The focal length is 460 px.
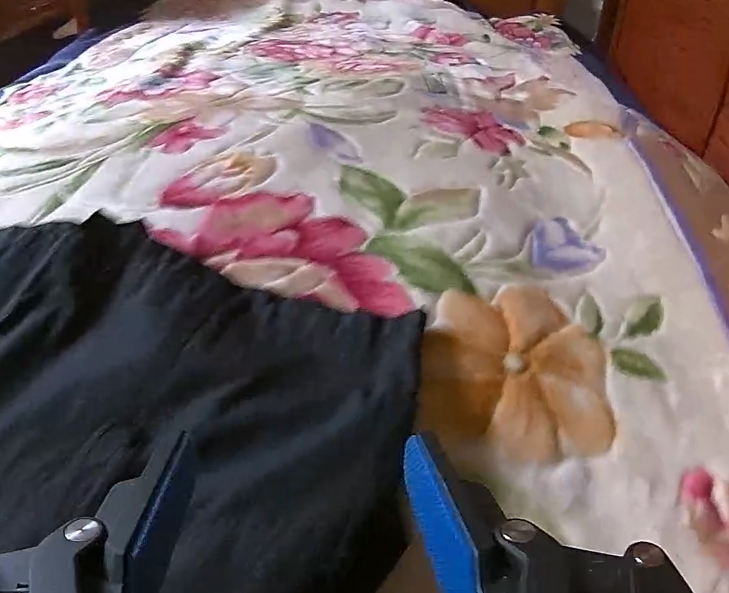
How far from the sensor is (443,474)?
96 mm

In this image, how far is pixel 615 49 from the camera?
3.649ft

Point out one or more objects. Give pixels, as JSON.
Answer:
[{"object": "trousers", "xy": [92, 383]}]

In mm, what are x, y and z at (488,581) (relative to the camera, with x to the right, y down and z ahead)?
(22, 47, 67)

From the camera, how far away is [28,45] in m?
1.242

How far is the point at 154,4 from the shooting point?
1.336 meters

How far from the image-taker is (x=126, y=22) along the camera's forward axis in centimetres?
125.2

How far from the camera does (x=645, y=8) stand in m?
0.904

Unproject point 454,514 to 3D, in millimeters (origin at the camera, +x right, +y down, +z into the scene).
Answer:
(18, 40, 82)

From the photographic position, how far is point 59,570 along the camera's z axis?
0.174 ft

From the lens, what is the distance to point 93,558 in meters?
0.061

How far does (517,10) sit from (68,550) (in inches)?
73.76
